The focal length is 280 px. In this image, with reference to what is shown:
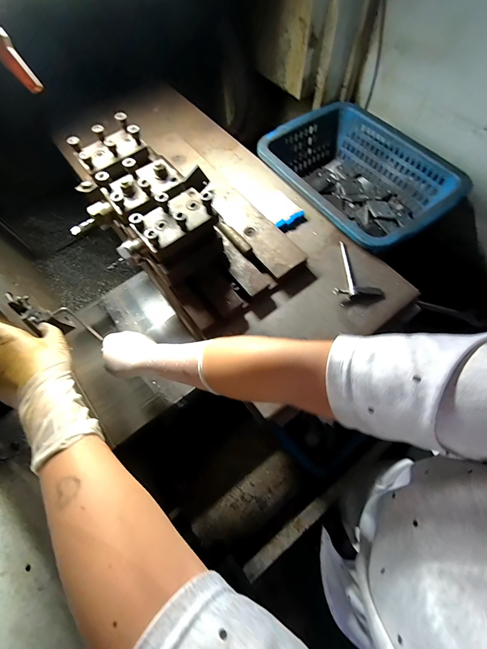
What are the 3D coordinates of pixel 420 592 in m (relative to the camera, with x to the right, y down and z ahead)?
(0.113, 0.171, 0.179)

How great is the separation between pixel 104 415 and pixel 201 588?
1.295 feet

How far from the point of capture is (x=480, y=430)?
158 millimetres

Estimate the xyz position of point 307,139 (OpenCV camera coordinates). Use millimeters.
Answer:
(141, -404, 612)

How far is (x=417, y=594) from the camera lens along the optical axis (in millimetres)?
179

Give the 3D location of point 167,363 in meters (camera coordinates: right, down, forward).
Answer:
(-0.082, 0.042, 0.304)

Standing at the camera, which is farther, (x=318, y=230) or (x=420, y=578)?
(x=318, y=230)

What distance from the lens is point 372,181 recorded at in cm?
63.1

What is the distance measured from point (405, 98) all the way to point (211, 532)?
1082mm

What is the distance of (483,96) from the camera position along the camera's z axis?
51.8 cm

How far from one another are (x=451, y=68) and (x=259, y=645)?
33.12 inches

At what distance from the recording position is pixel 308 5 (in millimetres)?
555

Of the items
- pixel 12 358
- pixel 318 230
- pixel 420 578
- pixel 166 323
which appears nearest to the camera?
pixel 420 578

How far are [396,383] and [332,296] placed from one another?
0.863 feet

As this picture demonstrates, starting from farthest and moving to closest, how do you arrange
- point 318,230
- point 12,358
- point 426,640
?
point 318,230 → point 12,358 → point 426,640

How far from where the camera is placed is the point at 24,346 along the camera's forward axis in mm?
282

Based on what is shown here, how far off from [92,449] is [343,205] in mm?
589

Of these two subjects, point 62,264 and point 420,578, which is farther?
point 62,264

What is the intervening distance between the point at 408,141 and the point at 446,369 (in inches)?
22.23

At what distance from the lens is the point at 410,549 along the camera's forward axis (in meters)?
0.214

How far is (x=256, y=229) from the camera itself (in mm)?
460

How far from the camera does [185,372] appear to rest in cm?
29.0

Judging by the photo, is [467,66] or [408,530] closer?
[408,530]
